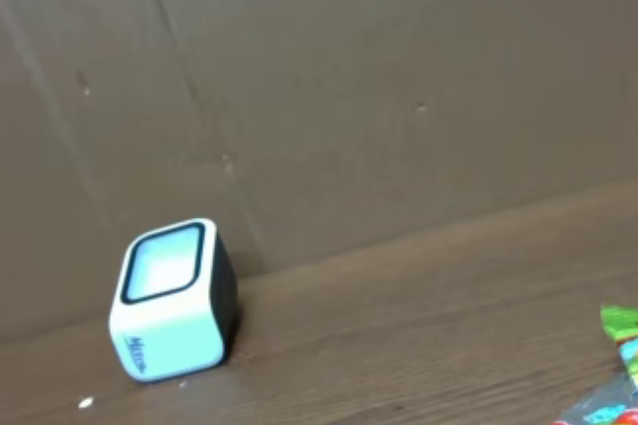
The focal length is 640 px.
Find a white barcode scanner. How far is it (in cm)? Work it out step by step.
Position in the image: (176, 303)
Endpoints: (110, 316), (234, 285)
Apparent size = sqrt((234 - 110)**2 + (316 - 285)**2) = 128 px
True size ~ 10.7 cm
Distance = focal length * true size / apparent size = 640 * 10.7 / 128 = 53.5 cm
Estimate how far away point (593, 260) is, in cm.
48.6
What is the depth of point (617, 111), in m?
0.58
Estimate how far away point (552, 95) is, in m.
0.57
